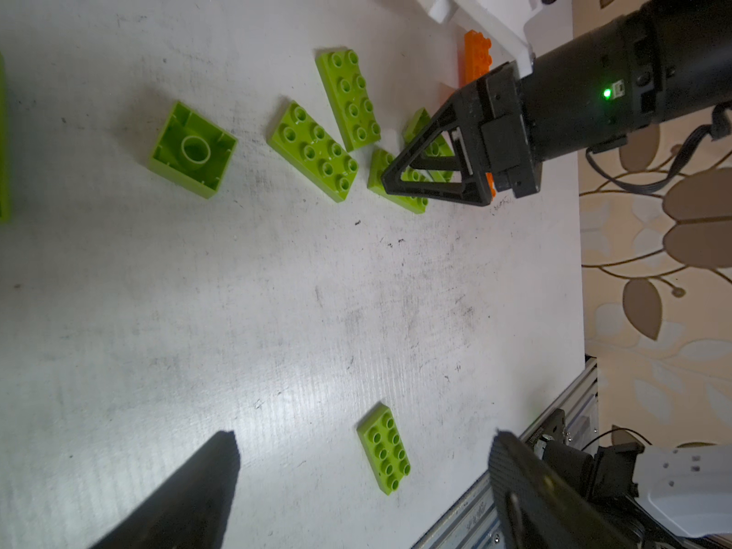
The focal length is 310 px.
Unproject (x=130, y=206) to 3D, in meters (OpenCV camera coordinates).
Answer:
(-0.120, -0.032, 0.154)

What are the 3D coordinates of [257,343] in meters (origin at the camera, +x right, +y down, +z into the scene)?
(-0.070, 0.041, 0.195)

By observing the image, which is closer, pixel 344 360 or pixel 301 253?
pixel 301 253

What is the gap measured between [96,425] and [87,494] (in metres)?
0.030

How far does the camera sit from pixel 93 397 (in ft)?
0.479

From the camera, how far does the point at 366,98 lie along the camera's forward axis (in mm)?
237

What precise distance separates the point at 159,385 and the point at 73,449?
0.039m

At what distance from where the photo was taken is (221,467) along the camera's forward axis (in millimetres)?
85

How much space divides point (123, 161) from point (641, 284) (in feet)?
2.536

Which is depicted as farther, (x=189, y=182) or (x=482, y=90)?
(x=482, y=90)

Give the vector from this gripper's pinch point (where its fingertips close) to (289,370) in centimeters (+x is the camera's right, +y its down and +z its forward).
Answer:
(-5.2, 1.1, 11.4)

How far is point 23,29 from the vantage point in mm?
130

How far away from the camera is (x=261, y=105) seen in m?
0.196

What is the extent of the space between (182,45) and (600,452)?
1.900ft

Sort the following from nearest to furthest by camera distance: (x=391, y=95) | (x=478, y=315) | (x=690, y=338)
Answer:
(x=391, y=95) → (x=478, y=315) → (x=690, y=338)

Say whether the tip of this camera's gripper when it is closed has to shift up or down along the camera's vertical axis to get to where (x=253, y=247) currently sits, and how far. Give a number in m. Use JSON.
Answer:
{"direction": "up", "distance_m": 0.066}

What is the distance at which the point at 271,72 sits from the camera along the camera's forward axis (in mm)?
200

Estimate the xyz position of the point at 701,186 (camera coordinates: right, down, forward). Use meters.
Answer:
(0.553, -0.136, 0.508)

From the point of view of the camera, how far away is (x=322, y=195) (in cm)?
22.5

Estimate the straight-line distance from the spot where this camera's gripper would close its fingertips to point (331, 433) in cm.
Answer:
15.2

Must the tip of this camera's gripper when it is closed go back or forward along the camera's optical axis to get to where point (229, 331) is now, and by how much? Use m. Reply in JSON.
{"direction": "forward", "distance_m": 0.089}

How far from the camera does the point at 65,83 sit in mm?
138

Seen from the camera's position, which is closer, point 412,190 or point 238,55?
point 238,55

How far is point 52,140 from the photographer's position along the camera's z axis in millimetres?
136

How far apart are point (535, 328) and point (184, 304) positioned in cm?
45.5

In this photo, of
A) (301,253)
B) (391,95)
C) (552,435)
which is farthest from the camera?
(552,435)

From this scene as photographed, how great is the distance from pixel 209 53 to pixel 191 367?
170 mm
